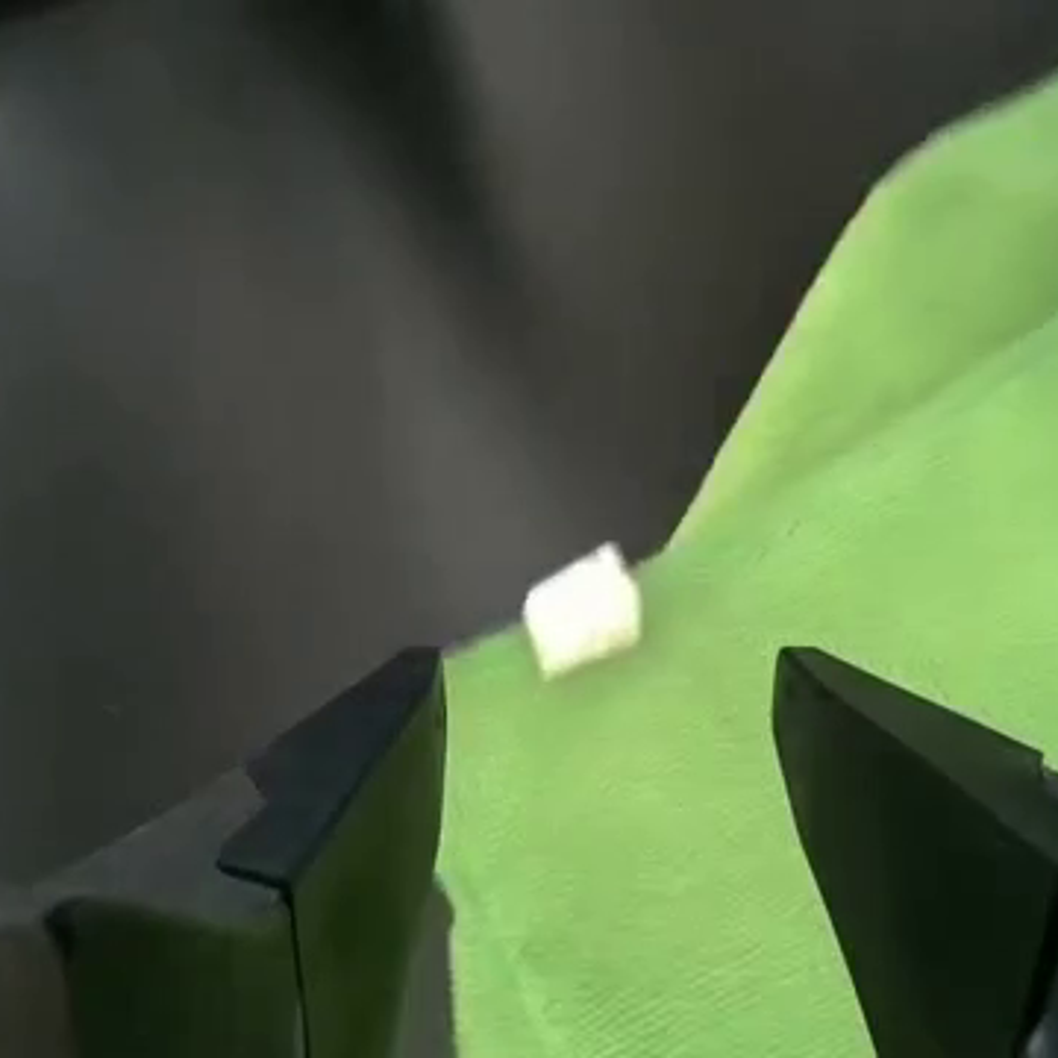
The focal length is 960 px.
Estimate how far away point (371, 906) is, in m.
0.075
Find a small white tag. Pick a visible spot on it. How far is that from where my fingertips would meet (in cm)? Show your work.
Where the fingertips would meet: pixel (622, 704), depth ≈ 11.0 cm
Small white tag: pixel (580, 612), depth ≈ 21.4 cm
Ahead = object depth − fingertip depth = 21.4 − 11.0 = 10.4 cm
Right of the fingertips ≈ 0.0 cm
Down from the fingertips ≈ -0.2 cm
Straight-line distance = √(ahead² + right² + down²) = √(10.4² + 0.0² + (-0.2)²) = 10.4 cm
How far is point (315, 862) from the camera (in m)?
0.062
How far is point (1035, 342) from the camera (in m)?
0.220
